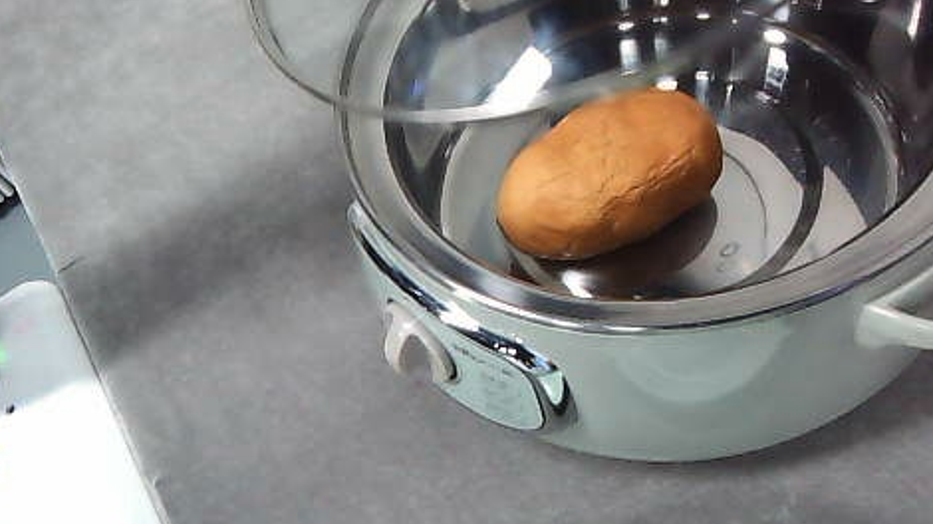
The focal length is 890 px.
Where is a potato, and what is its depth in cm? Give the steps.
Location: (632, 159)
Edge pixels: (574, 109), (639, 238)
Size in pixels = √((639 - 574)² + (238 - 109)²) = 144 px
Real size ≈ 5.9 cm
Distance from the camera = focal length × real size / size in pixels = 890 × 5.9 / 144 = 36.5 cm
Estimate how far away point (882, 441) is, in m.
0.370
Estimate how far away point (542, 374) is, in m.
0.315
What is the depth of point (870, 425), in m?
0.374
